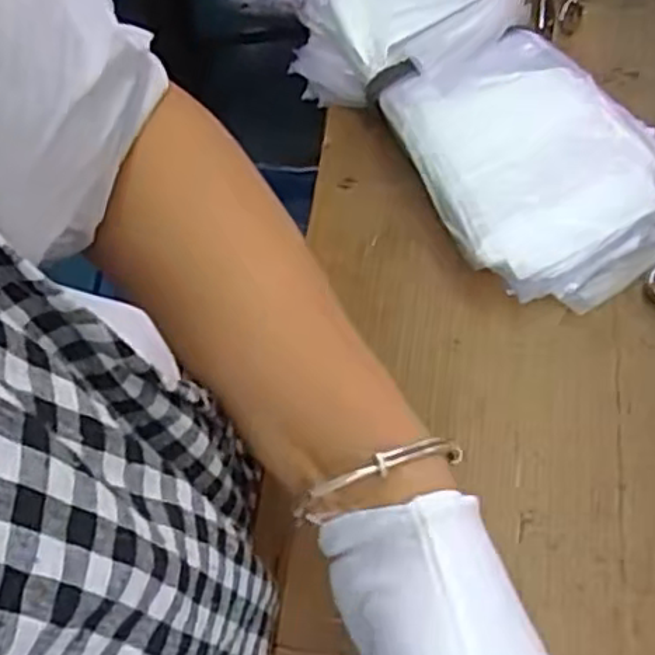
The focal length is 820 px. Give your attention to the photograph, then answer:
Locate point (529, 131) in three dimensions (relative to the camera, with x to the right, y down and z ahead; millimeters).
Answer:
(105, -102, 414)

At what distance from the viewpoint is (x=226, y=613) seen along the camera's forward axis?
10.11 inches

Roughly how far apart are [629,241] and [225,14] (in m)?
1.29

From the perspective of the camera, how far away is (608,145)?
40.3 cm

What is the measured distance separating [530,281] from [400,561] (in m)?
0.18

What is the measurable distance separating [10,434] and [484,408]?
0.26 meters

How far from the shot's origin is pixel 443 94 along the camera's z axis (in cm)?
43.3

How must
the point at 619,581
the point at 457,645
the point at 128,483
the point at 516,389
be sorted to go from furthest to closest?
the point at 516,389 > the point at 619,581 > the point at 457,645 > the point at 128,483

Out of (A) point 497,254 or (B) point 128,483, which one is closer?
(B) point 128,483

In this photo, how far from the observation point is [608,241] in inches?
15.37

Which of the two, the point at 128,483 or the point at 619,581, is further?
the point at 619,581

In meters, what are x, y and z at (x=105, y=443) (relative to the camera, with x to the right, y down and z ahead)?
(-0.057, 0.030, 0.219)

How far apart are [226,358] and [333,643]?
134 millimetres

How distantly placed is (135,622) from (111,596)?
0.061 feet

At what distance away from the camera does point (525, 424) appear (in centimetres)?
38.7

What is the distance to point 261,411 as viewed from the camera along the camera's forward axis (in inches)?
11.99

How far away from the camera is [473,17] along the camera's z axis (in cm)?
44.7

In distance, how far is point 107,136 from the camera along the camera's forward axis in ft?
0.95

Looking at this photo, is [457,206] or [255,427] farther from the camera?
[457,206]

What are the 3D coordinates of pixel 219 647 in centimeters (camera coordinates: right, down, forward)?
(-3.2, 9.7, 25.4)

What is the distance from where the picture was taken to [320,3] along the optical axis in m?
0.47

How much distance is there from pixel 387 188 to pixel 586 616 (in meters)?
0.24

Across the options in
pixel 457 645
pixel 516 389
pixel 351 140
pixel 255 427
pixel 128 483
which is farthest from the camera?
pixel 351 140
